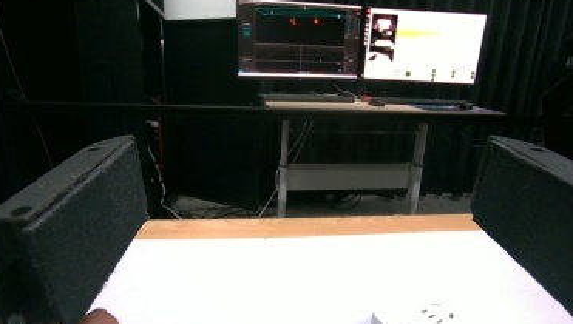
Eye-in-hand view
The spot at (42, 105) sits 106 centimeters from the camera.
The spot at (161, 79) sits 203 centimeters from the camera.
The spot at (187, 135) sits 213 centimeters from the camera.
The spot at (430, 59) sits 179 centimeters from the camera.
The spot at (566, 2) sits 226 centimeters from the camera.
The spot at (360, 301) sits 32 centimeters from the camera.
